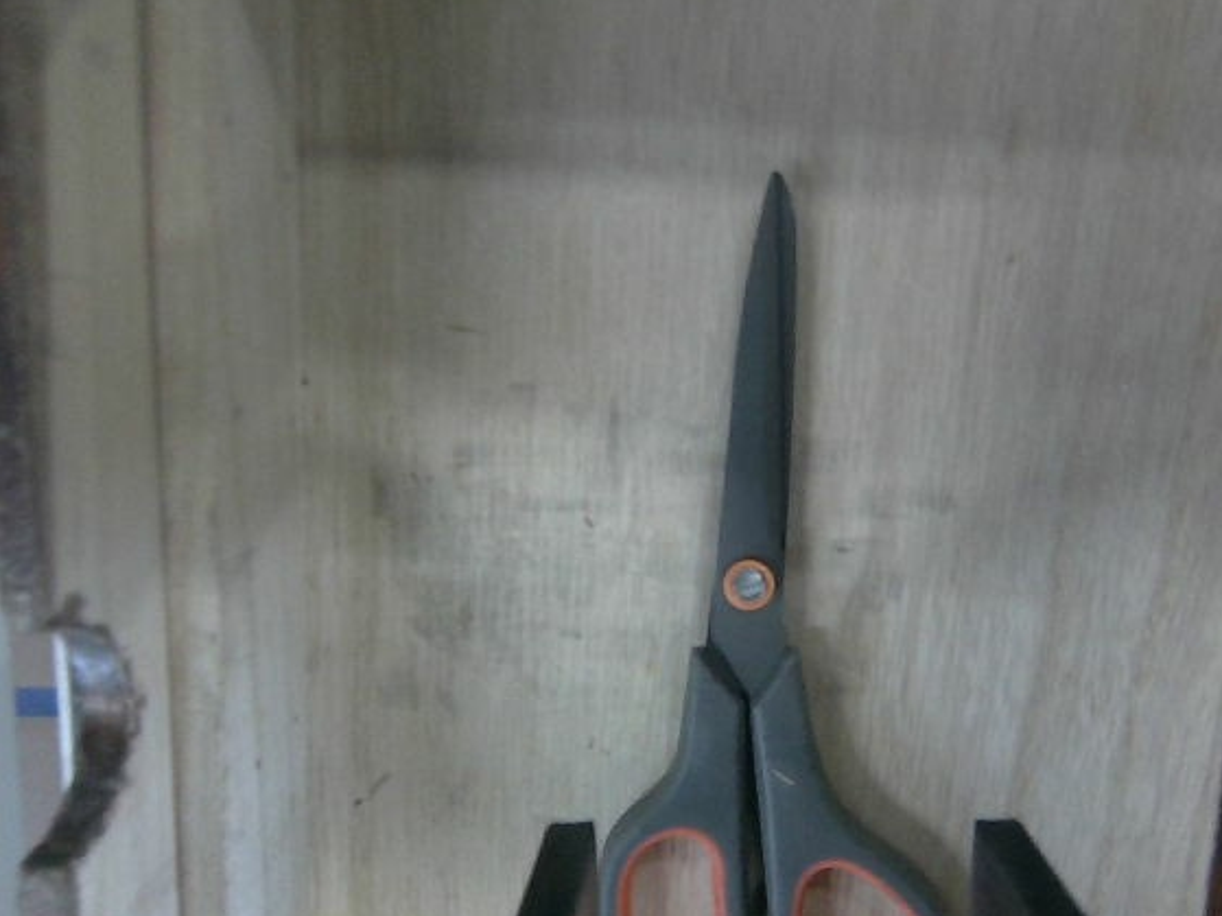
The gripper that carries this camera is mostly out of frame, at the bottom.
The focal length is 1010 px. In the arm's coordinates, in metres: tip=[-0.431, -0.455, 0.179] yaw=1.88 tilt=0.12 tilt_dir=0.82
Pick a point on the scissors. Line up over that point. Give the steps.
Scissors: at (744, 792)
Spot straight below the gripper: (746, 729)
Error right in the picture ≈ 0.000 m
Error up in the picture ≈ -0.015 m
Picture right, in the arm's axes = (cos(yaw), sin(yaw)) = (cos(1.88), sin(1.88)) = (-0.304, 0.953)
Picture up, in the arm's axes = (-sin(yaw), cos(yaw)) = (-0.953, -0.304)
Move = error right · picture right + error up · picture up = 0.000 · (-0.304, 0.953) + (-0.015) · (-0.953, -0.304) = (0.014, 0.005) m
New position = tip + move = (-0.431, -0.455) + (0.014, 0.005) = (-0.417, -0.450) m
Length of the move = √(0.014² + 0.005²) = 0.015 m
Already lined up (within 0.02 m)? 0.015 < 0.02, so yes
